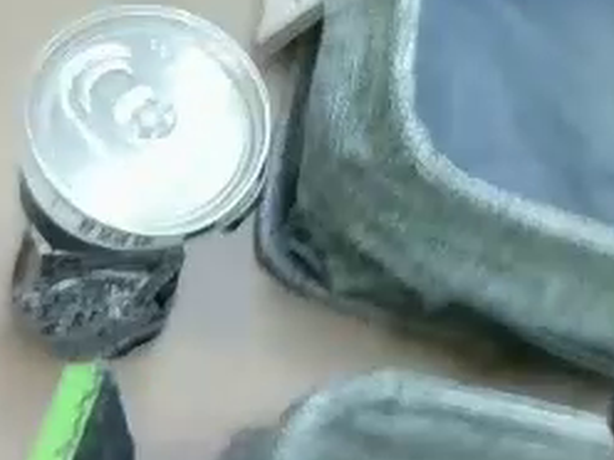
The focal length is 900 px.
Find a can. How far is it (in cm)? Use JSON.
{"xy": [147, 112], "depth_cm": 19.1}
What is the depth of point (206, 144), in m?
0.192
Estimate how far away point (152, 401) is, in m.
0.290
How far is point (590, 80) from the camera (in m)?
0.376
